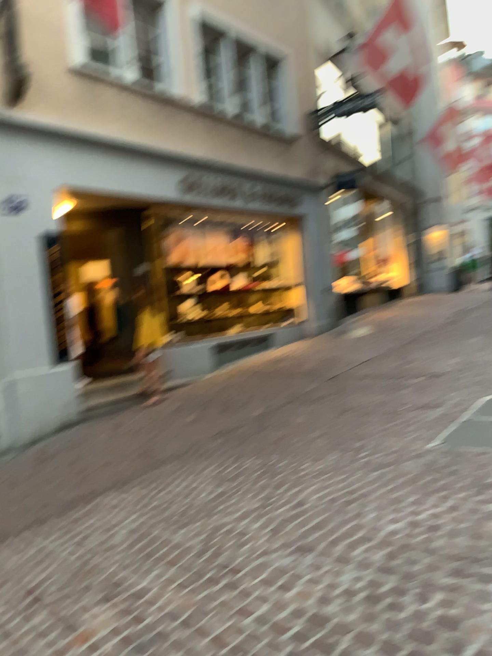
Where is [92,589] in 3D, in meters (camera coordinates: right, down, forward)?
(-0.81, 1.42, 2.89)

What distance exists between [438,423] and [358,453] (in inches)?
31.5

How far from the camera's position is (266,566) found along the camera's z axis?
272 centimetres

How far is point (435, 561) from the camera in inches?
96.4

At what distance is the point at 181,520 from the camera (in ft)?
11.7

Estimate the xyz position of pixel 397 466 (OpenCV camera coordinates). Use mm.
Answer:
(1016, 971, 3643)

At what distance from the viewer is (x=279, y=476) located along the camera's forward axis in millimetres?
3959

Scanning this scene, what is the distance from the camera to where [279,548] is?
2875 millimetres

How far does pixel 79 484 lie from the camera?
4.82m

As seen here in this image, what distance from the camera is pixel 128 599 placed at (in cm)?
270

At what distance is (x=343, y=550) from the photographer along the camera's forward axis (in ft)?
8.85

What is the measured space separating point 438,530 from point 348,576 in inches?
21.8

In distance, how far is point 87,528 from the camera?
3785mm

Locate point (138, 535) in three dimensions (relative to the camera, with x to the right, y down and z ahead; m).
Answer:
(-0.68, 1.36, 3.47)
